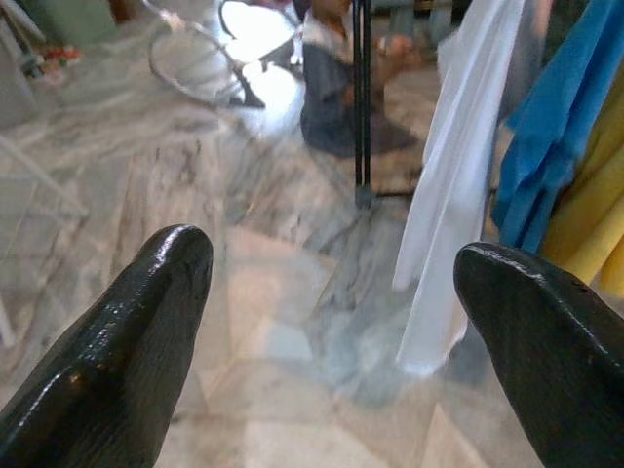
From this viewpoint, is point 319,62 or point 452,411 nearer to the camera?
point 452,411

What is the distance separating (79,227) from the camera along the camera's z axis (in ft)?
3.735

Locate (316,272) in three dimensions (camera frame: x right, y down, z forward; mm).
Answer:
(4, 97, 974)

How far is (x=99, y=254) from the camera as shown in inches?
41.89

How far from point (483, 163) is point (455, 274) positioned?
37.3 centimetres

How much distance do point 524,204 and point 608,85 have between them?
0.157 m

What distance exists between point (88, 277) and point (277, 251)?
49.3 centimetres

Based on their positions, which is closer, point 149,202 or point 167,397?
point 167,397

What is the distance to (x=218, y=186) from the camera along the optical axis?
1213mm

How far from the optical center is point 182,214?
3.760 feet

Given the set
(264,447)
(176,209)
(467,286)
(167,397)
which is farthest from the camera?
(176,209)

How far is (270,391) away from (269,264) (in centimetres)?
31.5

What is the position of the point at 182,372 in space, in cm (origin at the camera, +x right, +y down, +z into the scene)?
(-2.7, 2.9, 8.0)

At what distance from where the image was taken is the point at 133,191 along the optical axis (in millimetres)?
1228

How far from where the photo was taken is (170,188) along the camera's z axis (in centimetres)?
122.2

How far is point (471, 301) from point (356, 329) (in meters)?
0.802

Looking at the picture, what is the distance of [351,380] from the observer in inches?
31.56

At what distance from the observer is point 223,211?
114.1 cm

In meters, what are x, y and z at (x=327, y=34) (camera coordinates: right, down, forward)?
(0.032, -0.522, 1.033)

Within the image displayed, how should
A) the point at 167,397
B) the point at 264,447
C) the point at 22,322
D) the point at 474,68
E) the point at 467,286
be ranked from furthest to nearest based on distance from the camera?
1. the point at 22,322
2. the point at 264,447
3. the point at 474,68
4. the point at 467,286
5. the point at 167,397

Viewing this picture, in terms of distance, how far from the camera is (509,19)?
38.0 centimetres

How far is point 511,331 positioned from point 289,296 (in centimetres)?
87.3

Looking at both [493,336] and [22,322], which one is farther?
[22,322]
